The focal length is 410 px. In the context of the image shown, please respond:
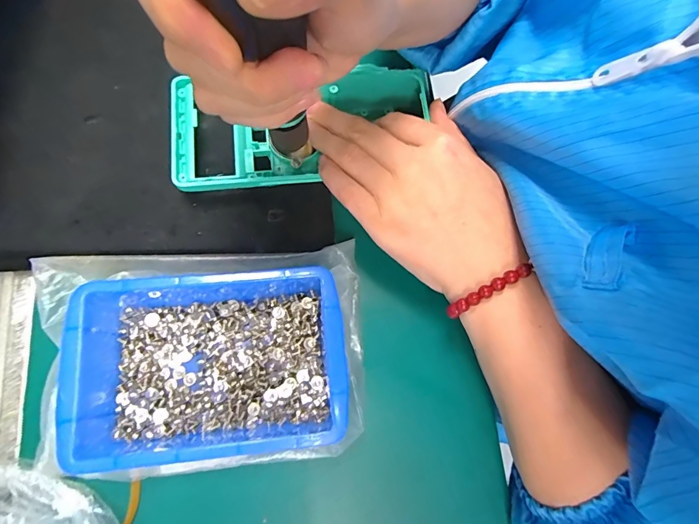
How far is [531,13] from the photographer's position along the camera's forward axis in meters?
0.262

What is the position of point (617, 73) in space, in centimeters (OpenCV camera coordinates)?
(12.9, -9.1, 19.7)

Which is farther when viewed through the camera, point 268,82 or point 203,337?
point 203,337

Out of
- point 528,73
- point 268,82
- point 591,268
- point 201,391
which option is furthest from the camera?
point 201,391

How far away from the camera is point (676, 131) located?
0.584ft

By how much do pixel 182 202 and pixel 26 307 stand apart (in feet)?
0.417

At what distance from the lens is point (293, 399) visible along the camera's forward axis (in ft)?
0.812

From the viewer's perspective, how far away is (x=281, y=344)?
264 mm

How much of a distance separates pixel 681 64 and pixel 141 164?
0.302 m

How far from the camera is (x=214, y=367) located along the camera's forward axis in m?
0.260

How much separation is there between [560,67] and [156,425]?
12.23 inches

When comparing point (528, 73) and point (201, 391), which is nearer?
point (528, 73)

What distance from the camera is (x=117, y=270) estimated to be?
26.5 cm

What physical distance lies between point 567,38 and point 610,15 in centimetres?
3.0

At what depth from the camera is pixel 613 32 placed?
0.674ft

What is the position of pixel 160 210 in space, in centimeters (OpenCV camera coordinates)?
(-12.4, -3.4, 26.7)

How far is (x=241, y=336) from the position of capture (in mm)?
267

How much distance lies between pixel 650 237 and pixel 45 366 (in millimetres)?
348

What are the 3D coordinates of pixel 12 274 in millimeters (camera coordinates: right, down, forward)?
(-228, 9, 275)

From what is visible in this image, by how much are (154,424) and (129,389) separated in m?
0.026

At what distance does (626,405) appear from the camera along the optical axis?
0.724ft

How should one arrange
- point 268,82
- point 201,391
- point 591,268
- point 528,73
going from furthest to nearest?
point 201,391 → point 528,73 → point 591,268 → point 268,82
